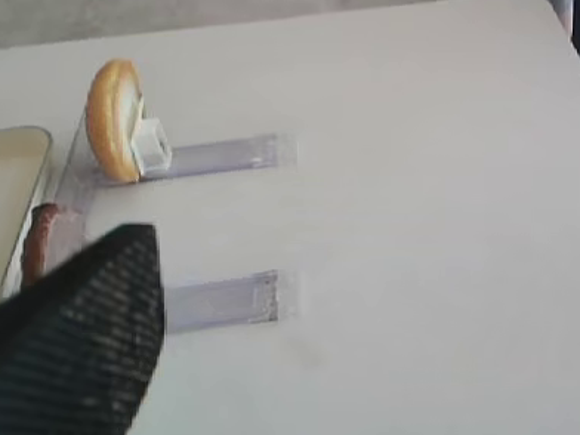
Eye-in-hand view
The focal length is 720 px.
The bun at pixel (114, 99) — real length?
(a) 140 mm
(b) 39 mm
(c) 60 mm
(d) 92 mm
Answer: d
